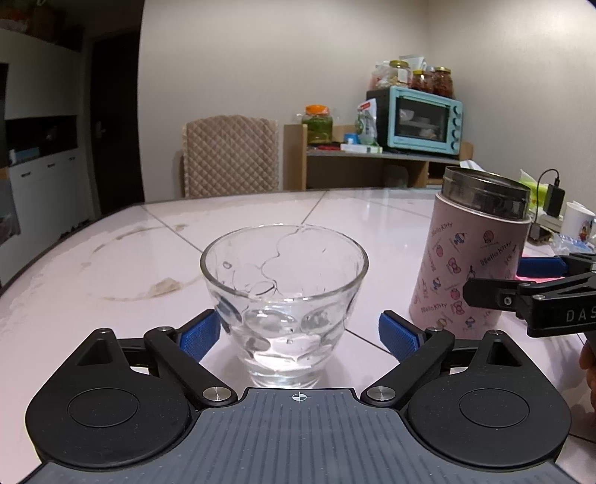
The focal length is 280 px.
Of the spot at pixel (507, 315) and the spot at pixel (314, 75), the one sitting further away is the spot at pixel (314, 75).
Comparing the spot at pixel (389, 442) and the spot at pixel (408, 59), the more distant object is the spot at pixel (408, 59).
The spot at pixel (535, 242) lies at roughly 37.5 cm from the camera.
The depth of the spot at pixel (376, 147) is 106.6 cm.
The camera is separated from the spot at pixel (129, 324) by 20.2 cm.
